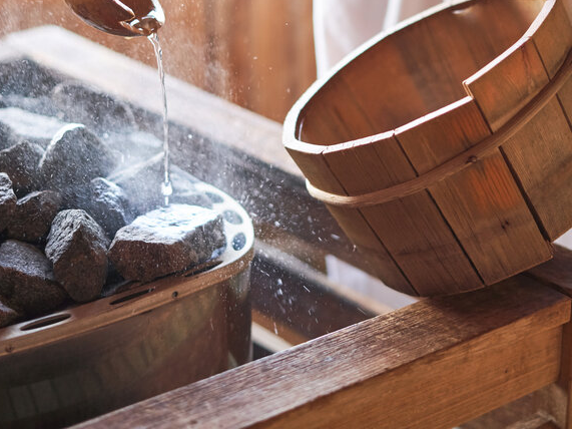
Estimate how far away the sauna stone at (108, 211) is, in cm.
86.9
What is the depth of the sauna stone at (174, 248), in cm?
77.7
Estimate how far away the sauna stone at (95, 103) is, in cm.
106.8
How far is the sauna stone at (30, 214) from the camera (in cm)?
82.7
